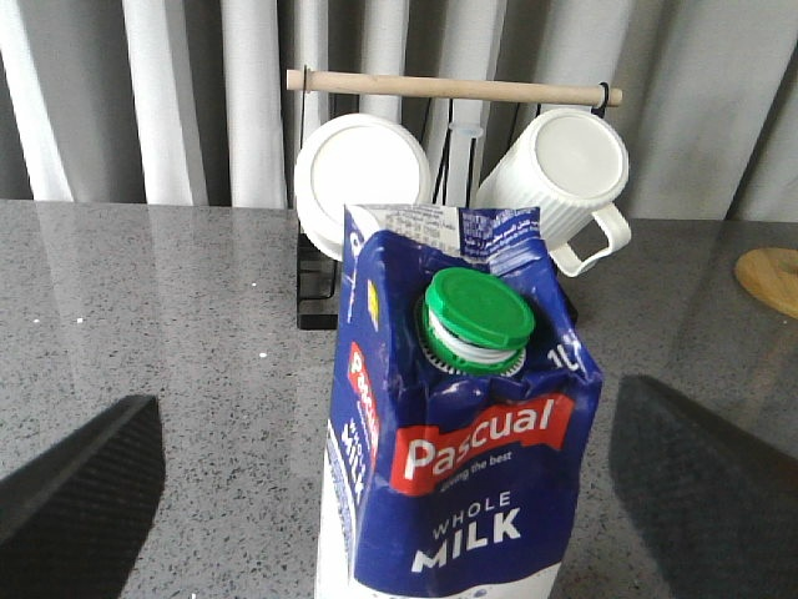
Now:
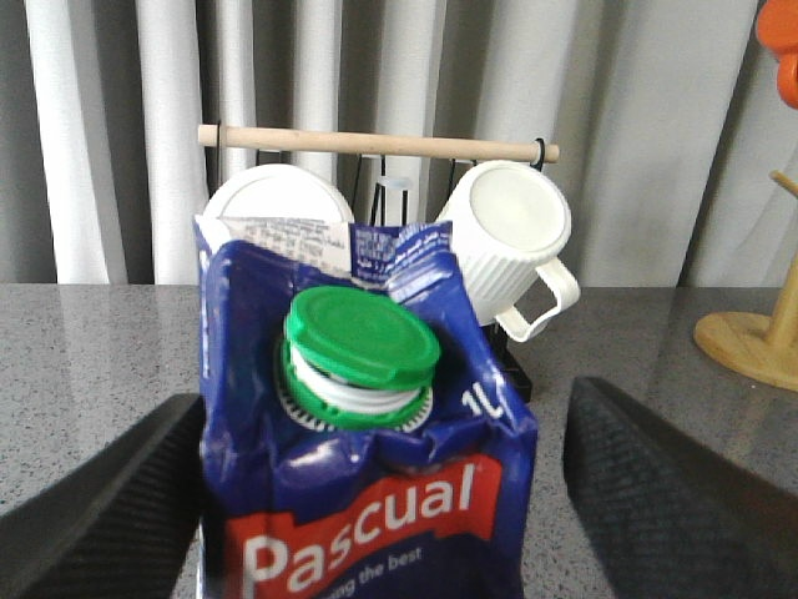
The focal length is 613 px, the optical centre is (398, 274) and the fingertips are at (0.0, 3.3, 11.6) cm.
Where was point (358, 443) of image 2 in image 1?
[479, 383]
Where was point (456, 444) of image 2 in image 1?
[545, 387]
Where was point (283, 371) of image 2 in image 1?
[424, 330]
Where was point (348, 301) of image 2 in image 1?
[468, 281]
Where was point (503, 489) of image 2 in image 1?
[573, 418]
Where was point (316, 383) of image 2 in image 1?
[448, 341]
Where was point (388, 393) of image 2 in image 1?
[498, 351]
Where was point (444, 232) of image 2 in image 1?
[534, 220]
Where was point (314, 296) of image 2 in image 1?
[445, 277]
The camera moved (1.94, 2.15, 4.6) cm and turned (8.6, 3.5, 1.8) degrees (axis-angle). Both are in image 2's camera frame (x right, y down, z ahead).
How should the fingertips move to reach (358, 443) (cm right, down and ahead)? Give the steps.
Match in image 1: (479, 383)
Lens distortion: small
With the camera's turn undone = (479, 383) rotated by (-8.6, -3.5, -1.8) degrees = (448, 478)
Disparity in x = 448 - 358 = 90 px
Pixels from centre = 448 - 398 = 50 px
Depth = (focal length * move right - pixels from centre * move ahead) / disparity = (613 * 1.94 - 50 * 4.6) / 90 = (1189.22 - 230) / 90 = 959.22 / 90 = 10.7 cm
Right of the camera = (x - centre x) * depth / focal length = (358 - 398) * 10.7 / 613 = -0.7 cm
Down from the camera = (y - centre y) * depth / focal length = (443 - 274) * 10.7 / 613 = 2.9 cm
From the fingertips = (right, down, depth) - fingertips = (-0.7, 2.9, 10.7) - (0.0, 3.3, 11.6) = (-0.7, -0.4, -0.9) cm
Would closing now pinch that exact spot? yes
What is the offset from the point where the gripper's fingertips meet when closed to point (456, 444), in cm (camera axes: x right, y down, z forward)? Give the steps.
Match in image 1: (545, 387)
Lens distortion: small
With the camera's turn undone = (545, 387) rotated by (-8.6, -3.5, -1.8) degrees = (516, 479)
Disparity in x = 516 - 456 = 60 px
Pixels from centre = 516 - 398 = 118 px
Depth = (focal length * move right - pixels from centre * move ahead) / disparity = (613 * 1.94 - 118 * 4.6) / 60 = (1189.22 - 542.8) / 60 = 646.42 / 60 = 10.8 cm
Right of the camera = (x - centre x) * depth / focal length = (456 - 398) * 10.8 / 613 = 1.0 cm
Down from the camera = (y - centre y) * depth / focal length = (444 - 274) * 10.8 / 613 = 3.0 cm
From the fingertips = (right, down, depth) - fingertips = (1.0, 3.0, 10.8) - (0.0, 3.3, 11.6) = (1.0, -0.3, -0.8) cm
Would closing now pinch that exact spot? yes
